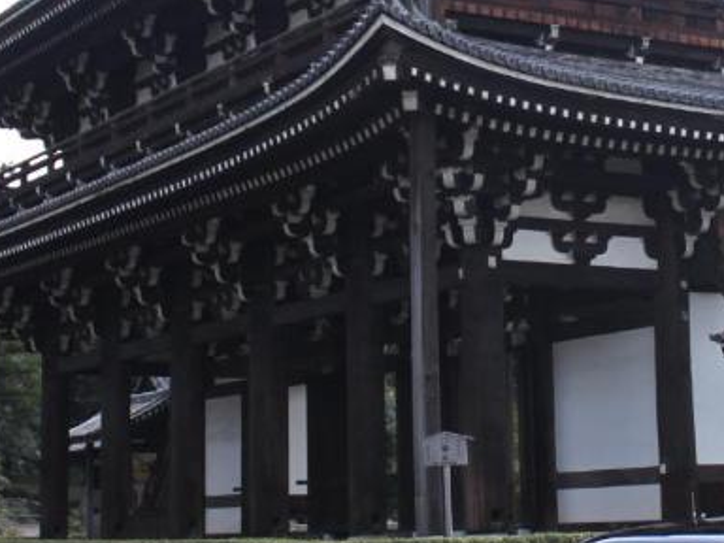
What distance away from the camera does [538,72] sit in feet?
62.0

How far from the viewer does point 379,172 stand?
2143 cm

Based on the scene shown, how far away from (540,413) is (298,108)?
6870 mm

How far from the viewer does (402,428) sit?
2797 cm

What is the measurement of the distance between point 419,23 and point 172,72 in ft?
42.6

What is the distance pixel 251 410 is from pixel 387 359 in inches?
246

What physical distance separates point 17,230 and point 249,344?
552 cm

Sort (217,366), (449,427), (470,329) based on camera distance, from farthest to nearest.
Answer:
(217,366) > (449,427) > (470,329)

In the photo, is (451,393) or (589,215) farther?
(451,393)

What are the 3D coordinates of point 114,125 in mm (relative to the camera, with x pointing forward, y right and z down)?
(29636, -4297, -2568)

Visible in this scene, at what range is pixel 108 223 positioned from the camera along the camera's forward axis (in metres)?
26.5

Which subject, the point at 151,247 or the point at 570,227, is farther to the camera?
the point at 151,247

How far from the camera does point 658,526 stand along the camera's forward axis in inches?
322

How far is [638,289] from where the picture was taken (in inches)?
874

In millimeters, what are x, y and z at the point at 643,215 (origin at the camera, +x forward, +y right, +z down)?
(22327, 3808, -744)

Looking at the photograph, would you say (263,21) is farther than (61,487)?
No

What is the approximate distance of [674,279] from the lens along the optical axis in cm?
2209

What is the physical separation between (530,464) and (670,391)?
343 centimetres

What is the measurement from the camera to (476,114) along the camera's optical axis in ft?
63.7

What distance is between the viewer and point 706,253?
22545 millimetres

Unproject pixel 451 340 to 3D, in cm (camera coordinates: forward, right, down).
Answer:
(2651, 142, 108)

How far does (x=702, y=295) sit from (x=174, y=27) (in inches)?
453

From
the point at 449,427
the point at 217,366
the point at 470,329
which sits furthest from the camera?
the point at 217,366
